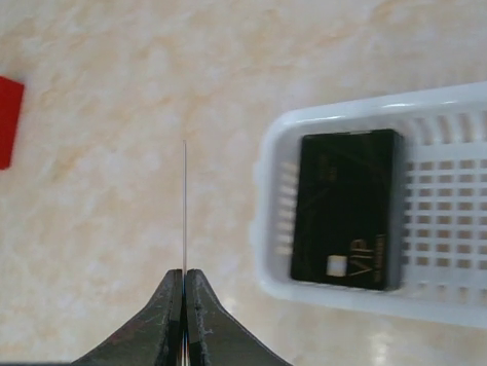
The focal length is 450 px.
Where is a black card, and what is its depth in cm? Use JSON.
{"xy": [346, 209], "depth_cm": 24.2}
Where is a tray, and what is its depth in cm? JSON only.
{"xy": [481, 312], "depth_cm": 18.7}
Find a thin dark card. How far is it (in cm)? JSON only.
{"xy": [183, 204], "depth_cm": 34.4}
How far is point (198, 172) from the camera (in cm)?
34.0
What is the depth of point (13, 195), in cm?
49.1
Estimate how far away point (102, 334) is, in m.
0.380
